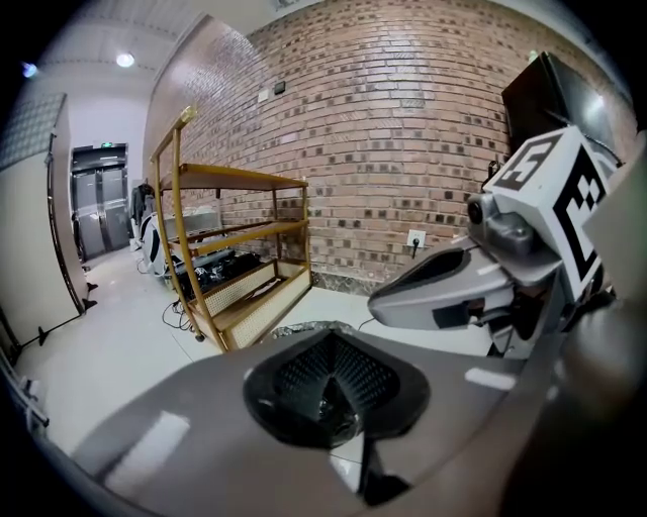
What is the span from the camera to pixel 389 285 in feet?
0.400

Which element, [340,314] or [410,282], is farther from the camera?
[340,314]

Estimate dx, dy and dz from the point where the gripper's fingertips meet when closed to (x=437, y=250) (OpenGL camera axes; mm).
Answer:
(89, 57, -8)

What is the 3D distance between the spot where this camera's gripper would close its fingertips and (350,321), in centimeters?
67.8

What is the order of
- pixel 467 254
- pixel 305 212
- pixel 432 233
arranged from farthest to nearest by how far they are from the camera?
pixel 305 212
pixel 432 233
pixel 467 254

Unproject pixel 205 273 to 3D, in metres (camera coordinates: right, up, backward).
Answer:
(-0.855, -0.125, -0.903)

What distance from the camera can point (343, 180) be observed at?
2.566 feet

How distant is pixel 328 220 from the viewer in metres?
0.885

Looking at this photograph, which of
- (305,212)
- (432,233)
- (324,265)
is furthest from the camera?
(324,265)

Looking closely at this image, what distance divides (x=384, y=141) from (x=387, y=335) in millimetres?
928

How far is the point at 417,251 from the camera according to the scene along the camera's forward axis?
74.8 centimetres

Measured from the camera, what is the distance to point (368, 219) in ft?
2.620

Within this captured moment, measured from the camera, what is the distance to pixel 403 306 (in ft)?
0.320

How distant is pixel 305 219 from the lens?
0.875 metres

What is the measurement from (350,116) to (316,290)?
1.064 m

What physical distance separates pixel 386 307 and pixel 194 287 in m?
0.470

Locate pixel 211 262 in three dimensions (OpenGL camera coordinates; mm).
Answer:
(-974, -56, -1107)

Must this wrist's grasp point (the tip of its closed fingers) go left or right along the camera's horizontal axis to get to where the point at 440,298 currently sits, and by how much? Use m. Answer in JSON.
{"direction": "right", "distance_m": 0.062}

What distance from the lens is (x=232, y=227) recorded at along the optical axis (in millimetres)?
696

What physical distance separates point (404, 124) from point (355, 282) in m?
0.914

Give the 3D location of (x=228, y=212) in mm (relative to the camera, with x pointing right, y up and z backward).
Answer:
(-872, 381, -1190)

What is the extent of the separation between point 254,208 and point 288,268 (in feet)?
1.747

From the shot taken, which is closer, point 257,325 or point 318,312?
point 257,325

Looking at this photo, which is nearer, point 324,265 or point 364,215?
point 364,215

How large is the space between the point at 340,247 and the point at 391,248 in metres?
0.298

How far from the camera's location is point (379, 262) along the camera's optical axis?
0.845 meters

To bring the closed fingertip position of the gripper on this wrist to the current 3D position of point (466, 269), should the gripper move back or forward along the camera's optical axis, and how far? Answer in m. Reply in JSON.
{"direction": "back", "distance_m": 0.025}
